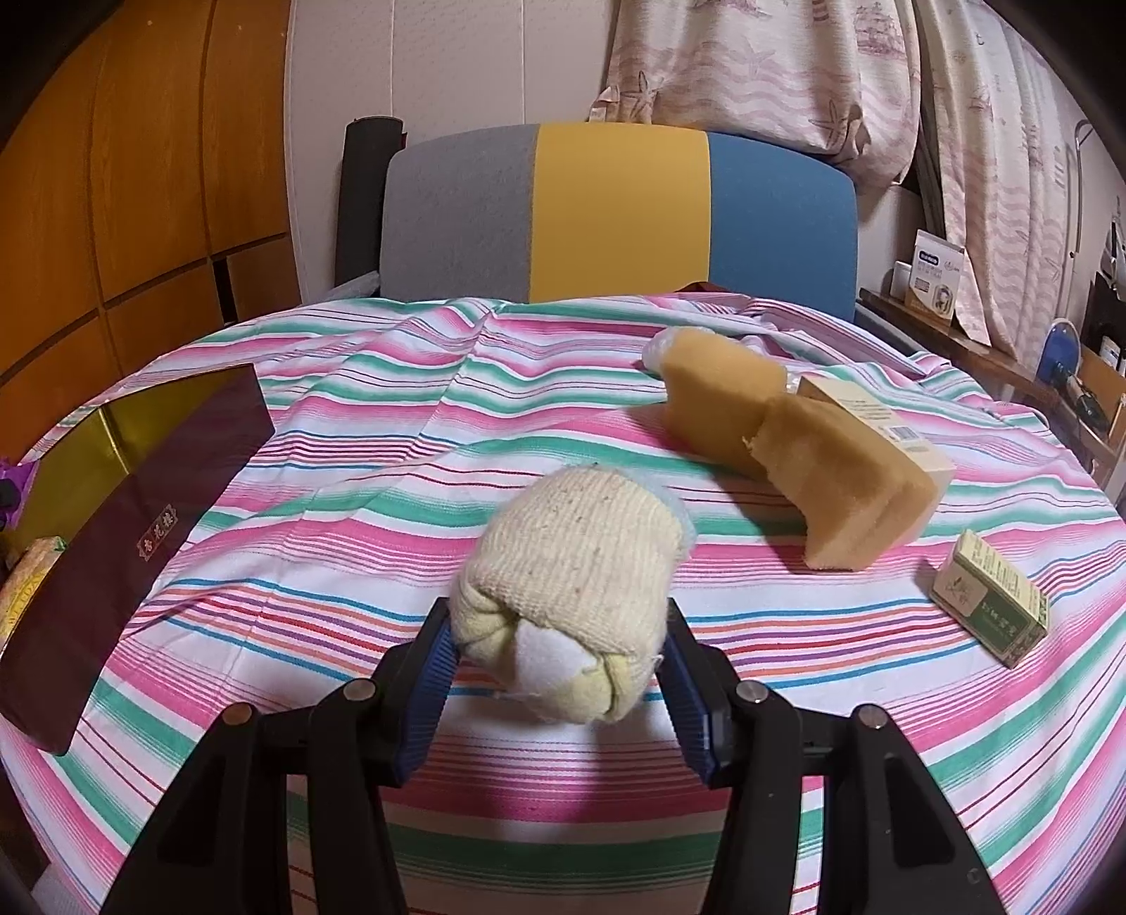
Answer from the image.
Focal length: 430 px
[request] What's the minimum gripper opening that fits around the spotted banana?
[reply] I can't see the spotted banana here.
